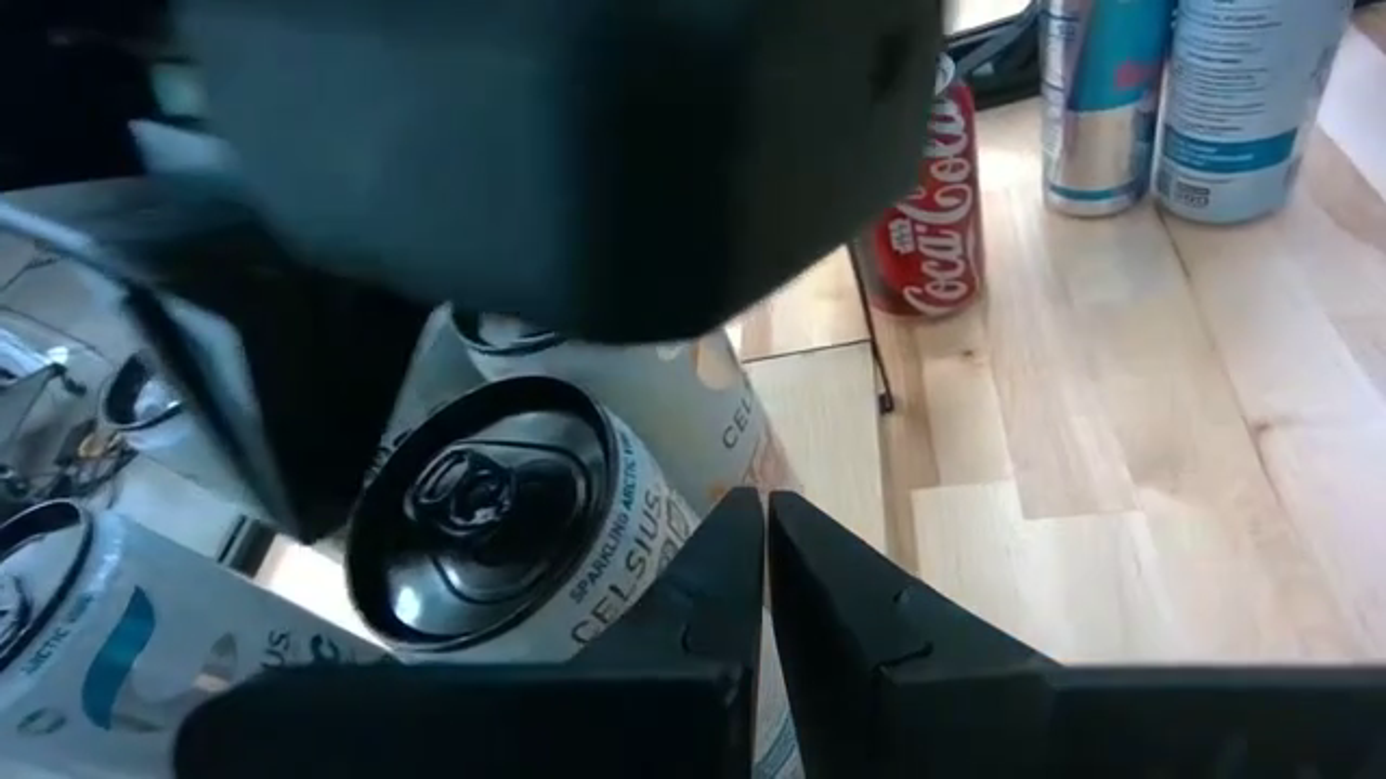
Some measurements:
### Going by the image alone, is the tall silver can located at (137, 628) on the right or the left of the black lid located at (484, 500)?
Left.

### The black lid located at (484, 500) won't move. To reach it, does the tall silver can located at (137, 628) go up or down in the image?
Up.

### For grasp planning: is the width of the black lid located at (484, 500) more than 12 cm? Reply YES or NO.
NO.

